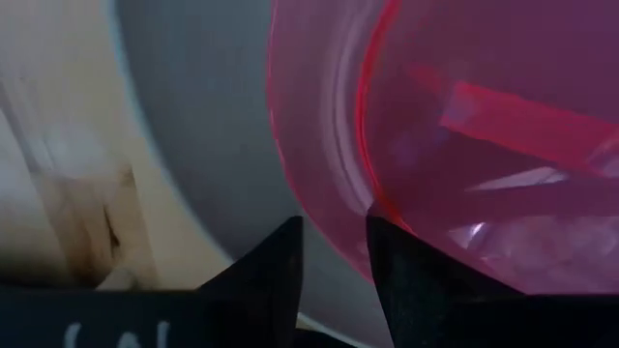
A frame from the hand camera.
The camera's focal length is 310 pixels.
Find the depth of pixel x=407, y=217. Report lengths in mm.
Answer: The camera is 112 millimeters from pixel x=407, y=217.
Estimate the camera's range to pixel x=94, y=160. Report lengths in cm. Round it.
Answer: Depth: 12 centimeters.
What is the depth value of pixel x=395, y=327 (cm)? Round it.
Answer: Roughly 8 centimeters.
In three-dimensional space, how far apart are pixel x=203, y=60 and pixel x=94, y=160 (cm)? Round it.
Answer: Just about 7 centimeters.
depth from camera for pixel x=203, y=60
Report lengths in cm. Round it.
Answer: Pixel x=203, y=60 sits about 9 centimeters away.
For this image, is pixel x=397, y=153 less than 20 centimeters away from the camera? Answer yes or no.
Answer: Yes
